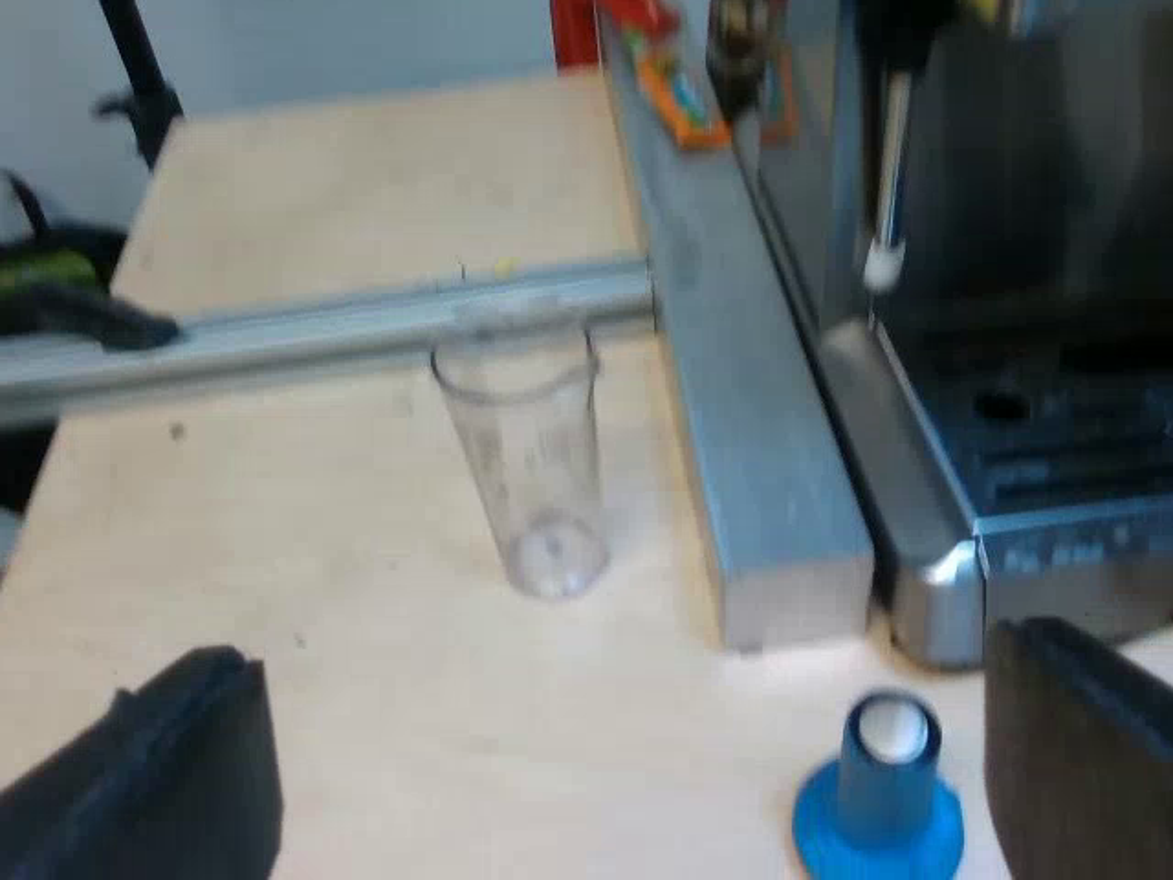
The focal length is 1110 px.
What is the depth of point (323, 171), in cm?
65.0
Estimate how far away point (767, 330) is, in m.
0.439
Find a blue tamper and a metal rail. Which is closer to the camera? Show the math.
Blue tamper: pixel (880, 803), depth ≈ 30.2 cm
Metal rail: pixel (761, 440), depth ≈ 39.7 cm
Compare the depths: 30.2 < 39.7
Answer: blue tamper
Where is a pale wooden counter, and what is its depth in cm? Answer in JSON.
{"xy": [367, 204], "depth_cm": 62.2}
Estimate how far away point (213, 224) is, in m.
0.622
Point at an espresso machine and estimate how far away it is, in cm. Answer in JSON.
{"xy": [1025, 367], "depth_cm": 40.2}
